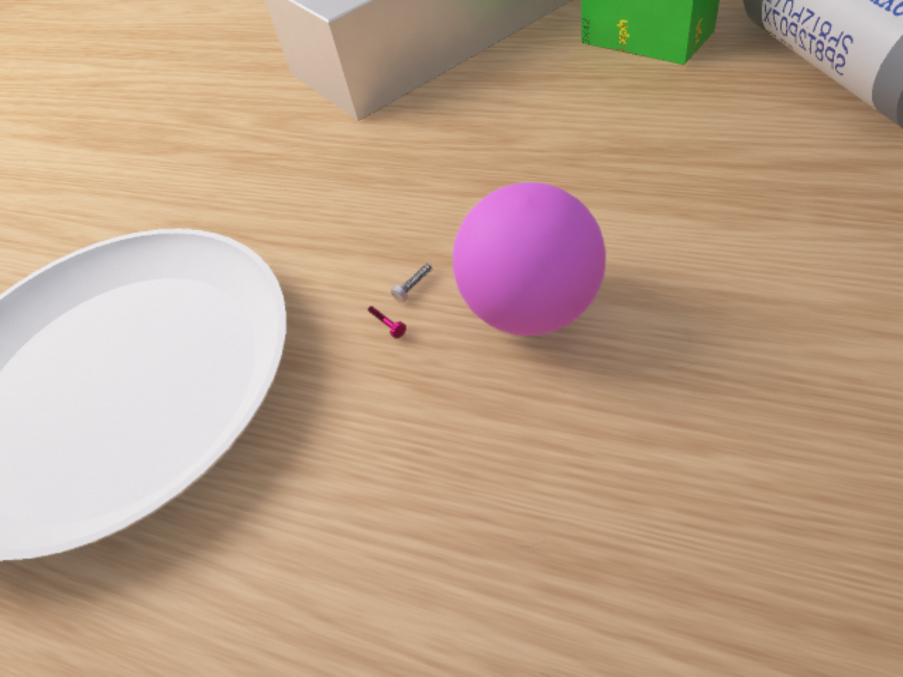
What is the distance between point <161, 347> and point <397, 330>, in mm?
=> 105
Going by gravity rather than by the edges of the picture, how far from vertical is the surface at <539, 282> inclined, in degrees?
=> 27
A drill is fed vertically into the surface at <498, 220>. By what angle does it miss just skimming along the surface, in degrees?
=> 68
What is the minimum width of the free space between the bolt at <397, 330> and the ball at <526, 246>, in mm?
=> 29
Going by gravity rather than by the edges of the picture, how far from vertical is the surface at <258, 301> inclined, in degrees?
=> 51
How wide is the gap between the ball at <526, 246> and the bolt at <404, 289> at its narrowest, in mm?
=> 26
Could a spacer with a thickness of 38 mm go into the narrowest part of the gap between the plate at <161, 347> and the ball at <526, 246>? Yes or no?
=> yes
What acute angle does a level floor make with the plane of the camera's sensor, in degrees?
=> 39
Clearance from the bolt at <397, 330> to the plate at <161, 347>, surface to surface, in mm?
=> 34
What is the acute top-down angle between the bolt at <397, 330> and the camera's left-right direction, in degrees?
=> 46
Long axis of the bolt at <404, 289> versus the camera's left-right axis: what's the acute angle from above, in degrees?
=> 49
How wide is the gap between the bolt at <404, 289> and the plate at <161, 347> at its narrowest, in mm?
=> 44
